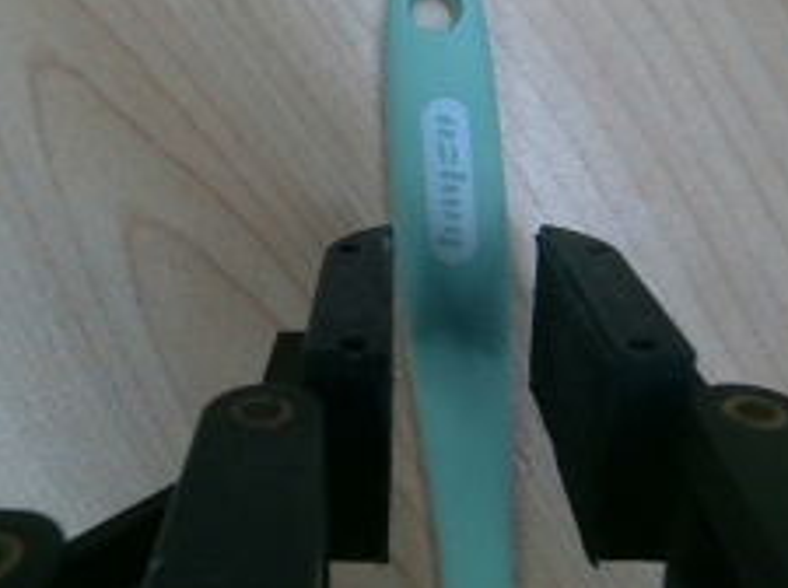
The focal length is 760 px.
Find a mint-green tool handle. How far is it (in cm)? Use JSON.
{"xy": [443, 82], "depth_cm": 11.4}
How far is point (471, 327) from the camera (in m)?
0.10
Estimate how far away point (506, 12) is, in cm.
11.9
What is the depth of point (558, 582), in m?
0.13
